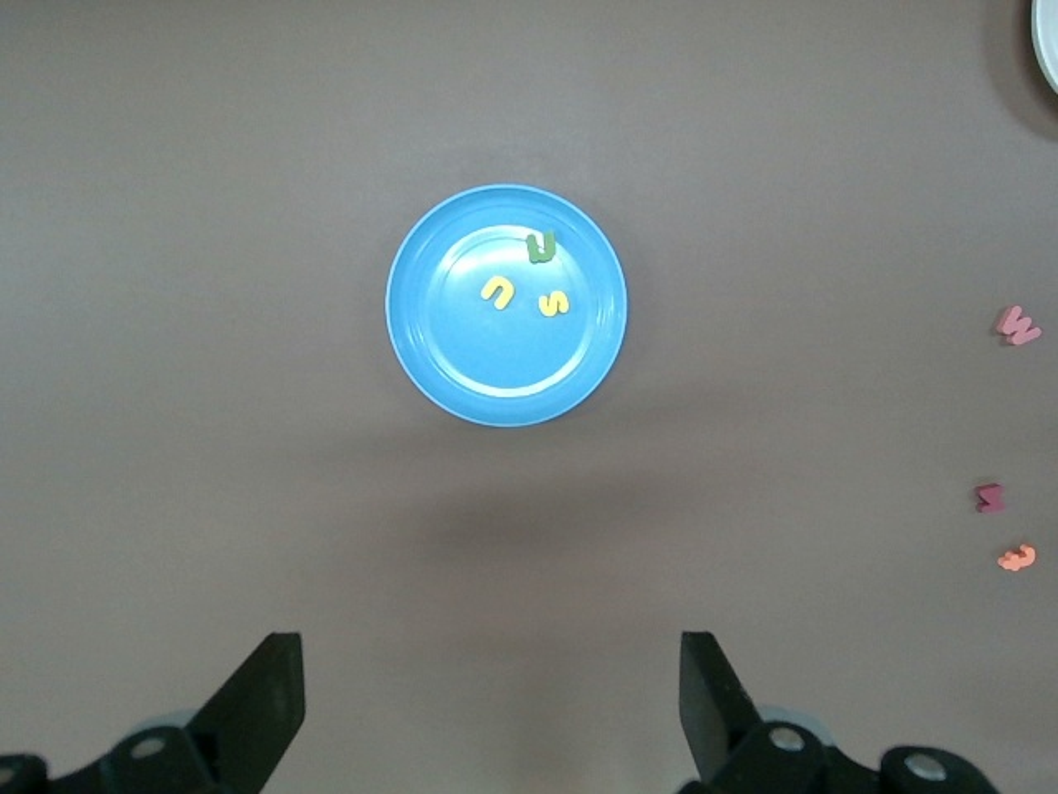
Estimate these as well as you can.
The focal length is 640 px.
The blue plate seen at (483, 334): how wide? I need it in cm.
My estimate is 19.6 cm.
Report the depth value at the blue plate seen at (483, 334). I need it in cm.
Roughly 54.5 cm.
